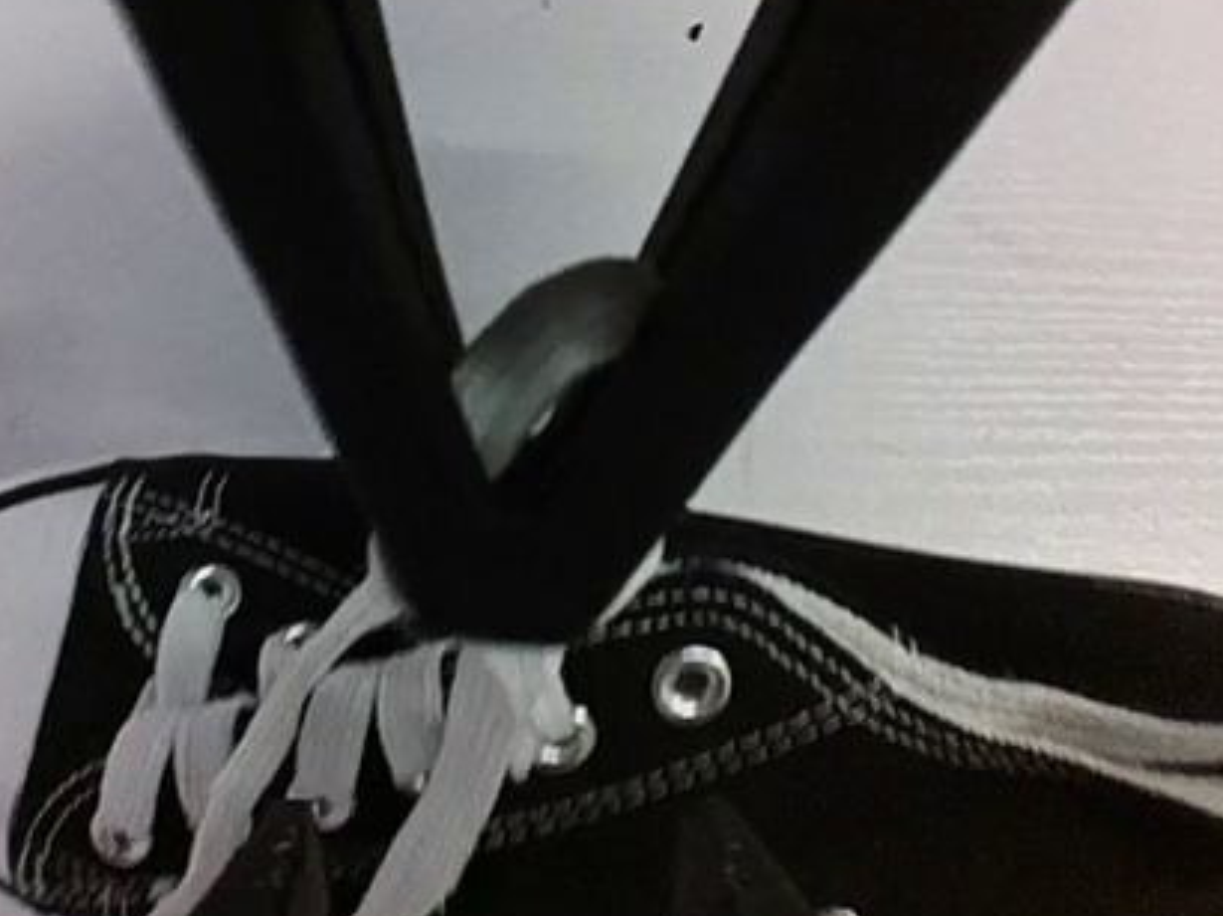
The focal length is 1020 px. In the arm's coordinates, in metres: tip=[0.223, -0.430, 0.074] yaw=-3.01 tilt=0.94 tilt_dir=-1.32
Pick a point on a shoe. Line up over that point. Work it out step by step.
Shoe: pixel (1126, 771)
Where the gripper would land: (584, 826)
Gap right in the picture ≈ 0.074 m
Gap up in the picture ≈ 0.000 m
Picture right, in the arm's axes = (cos(yaw), sin(yaw)) = (cos(-3.01), sin(-3.01)) = (-0.991, -0.131)
Picture up, in the arm's axes = (-sin(yaw), cos(yaw)) = (0.131, -0.991)
Move = gap right * picture right + gap up * picture up = 0.074 * (-0.991, -0.131) + 0.000 * (0.131, -0.991) = (-0.073, -0.010) m
Goal = tip + move = (0.223, -0.430) + (-0.073, -0.010) = (0.150, -0.440) m
Distance to move = sqrt((-0.073)^2 + (-0.010)^2) = 0.074 m
Lined up to begin with (within 0.02 m)? 0.074 >= 0.02, so no
